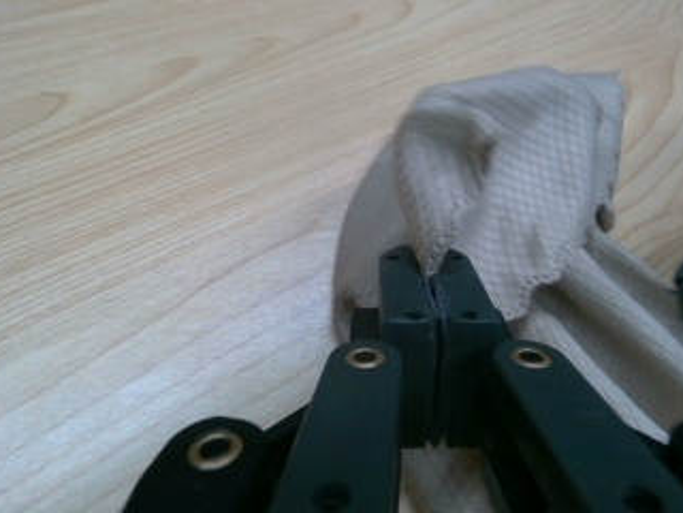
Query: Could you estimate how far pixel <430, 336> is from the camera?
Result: That's 7.9cm.
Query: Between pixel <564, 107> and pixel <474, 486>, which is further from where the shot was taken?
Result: Pixel <564, 107>, it's more distant.
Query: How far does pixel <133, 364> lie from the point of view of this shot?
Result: Pixel <133, 364> sits about 12.6cm away.
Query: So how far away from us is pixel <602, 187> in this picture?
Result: 13.6cm from the camera.
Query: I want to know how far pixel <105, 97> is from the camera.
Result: I'd say 17.7cm.
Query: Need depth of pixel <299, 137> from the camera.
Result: Close to 17.7cm.
